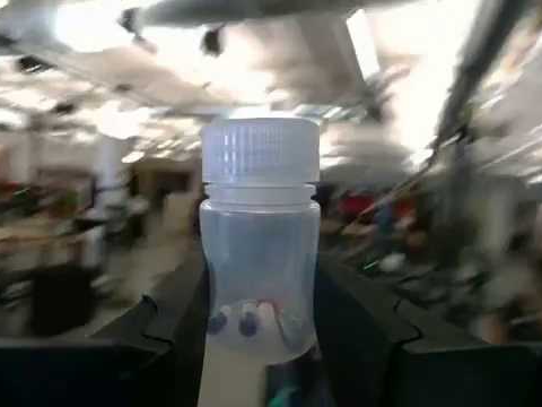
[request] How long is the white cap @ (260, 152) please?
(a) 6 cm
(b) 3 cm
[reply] (b) 3 cm
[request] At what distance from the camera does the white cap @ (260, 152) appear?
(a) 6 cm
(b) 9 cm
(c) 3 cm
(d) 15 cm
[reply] (b) 9 cm
